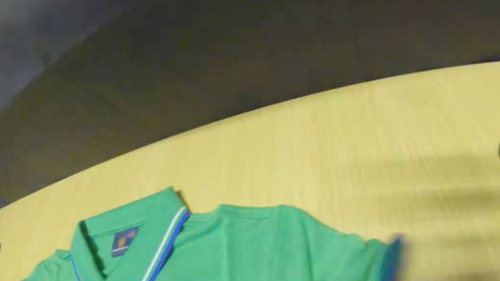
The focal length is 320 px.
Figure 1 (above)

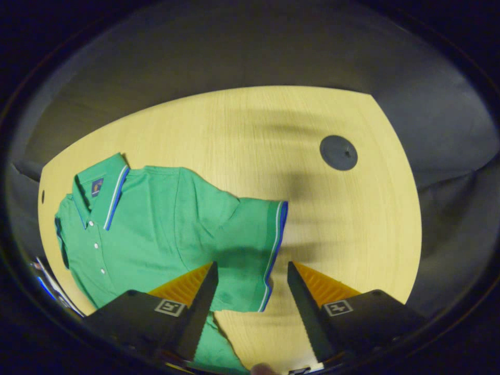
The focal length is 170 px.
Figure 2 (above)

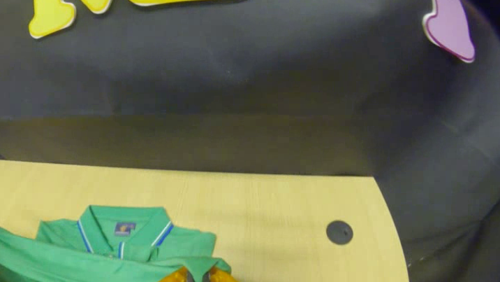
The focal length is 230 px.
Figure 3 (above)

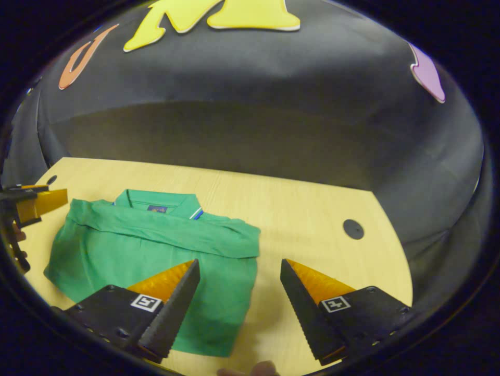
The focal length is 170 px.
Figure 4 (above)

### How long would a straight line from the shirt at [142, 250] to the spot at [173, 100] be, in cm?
27.3

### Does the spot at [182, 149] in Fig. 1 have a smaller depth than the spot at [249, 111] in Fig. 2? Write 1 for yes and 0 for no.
0

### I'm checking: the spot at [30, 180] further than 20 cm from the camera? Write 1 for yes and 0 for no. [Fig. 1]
1

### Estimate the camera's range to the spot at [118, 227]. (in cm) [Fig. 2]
17.6

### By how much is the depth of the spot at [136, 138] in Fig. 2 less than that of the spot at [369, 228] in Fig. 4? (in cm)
6.1

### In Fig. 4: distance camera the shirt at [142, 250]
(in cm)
17.7

